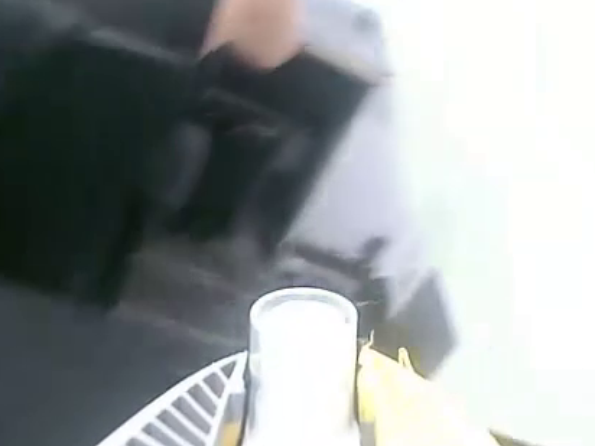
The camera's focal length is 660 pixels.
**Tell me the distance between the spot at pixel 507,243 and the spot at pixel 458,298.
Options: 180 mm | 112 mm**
180 mm

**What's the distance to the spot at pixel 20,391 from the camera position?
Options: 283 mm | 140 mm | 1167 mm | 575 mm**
575 mm

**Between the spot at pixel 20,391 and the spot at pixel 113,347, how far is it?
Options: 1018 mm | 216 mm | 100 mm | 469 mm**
100 mm

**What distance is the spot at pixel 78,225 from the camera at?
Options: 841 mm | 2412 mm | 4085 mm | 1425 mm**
841 mm

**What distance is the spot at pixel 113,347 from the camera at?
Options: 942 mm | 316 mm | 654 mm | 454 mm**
654 mm

